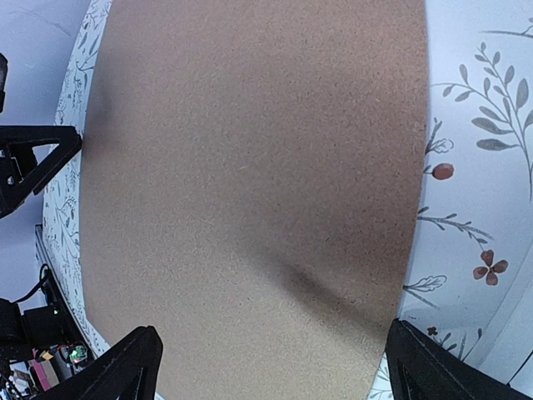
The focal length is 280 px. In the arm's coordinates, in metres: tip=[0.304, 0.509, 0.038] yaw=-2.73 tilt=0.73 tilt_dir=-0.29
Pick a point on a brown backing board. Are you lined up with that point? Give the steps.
Brown backing board: pixel (254, 145)
Spot straight below the gripper: (306, 318)
Offset right in the image: about -0.025 m
Offset up in the image: about 0.078 m
Image right, in the arm's axes = (cos(yaw), sin(yaw)) = (cos(-2.73), sin(-2.73)) = (-0.916, -0.400)
Image up, in the arm's axes = (-sin(yaw), cos(yaw)) = (0.400, -0.916)
Move = offset right * image right + offset up * image up = -0.025 * (-0.916, -0.400) + 0.078 * (0.400, -0.916) = (0.054, -0.061) m
Goal = tip + move = (0.304, 0.509) + (0.054, -0.061) = (0.358, 0.448) m
Distance to move = sqrt(0.054^2 + (-0.061)^2) = 0.081 m
Lined up (within 0.02 m)? 0.081 >= 0.02, so no
